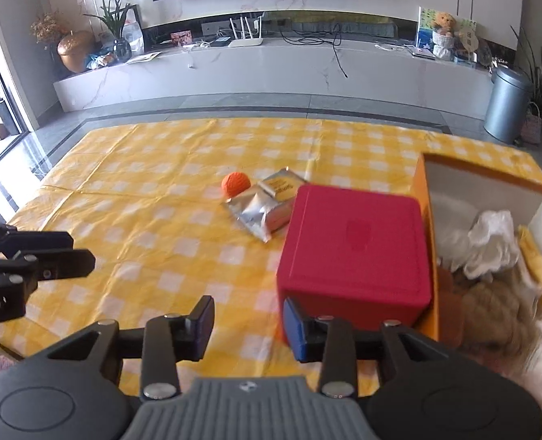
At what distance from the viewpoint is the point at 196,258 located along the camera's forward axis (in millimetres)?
378

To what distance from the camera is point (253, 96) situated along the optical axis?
1722 millimetres

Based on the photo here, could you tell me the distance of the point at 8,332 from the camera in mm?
292

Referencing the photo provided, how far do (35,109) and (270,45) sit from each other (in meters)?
2.06

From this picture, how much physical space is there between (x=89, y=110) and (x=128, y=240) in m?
2.19

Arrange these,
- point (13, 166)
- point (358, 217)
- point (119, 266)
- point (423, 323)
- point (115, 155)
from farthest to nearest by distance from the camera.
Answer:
1. point (13, 166)
2. point (115, 155)
3. point (119, 266)
4. point (358, 217)
5. point (423, 323)

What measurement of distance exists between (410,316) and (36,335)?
43.3cm

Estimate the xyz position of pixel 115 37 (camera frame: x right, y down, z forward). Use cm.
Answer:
(-107.4, -132.0, 167.6)

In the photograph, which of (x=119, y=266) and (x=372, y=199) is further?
(x=119, y=266)

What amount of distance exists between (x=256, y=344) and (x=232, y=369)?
0.119 ft

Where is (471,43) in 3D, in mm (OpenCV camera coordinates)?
(1225, -1064, 1297)

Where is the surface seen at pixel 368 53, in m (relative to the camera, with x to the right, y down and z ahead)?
(0.545, -0.913, 1.435)

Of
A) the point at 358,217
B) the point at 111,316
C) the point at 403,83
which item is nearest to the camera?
the point at 358,217

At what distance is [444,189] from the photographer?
1.134 feet

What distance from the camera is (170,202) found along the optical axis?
0.46m

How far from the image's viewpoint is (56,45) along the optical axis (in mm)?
1686

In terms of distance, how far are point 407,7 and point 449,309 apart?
6.189 ft

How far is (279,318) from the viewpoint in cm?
31.3

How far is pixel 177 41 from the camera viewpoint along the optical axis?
1.81 m

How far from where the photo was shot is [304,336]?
0.316 feet

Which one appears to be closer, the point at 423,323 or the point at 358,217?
the point at 423,323

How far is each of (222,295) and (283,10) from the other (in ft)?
6.05

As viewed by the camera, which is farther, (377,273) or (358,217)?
(358,217)
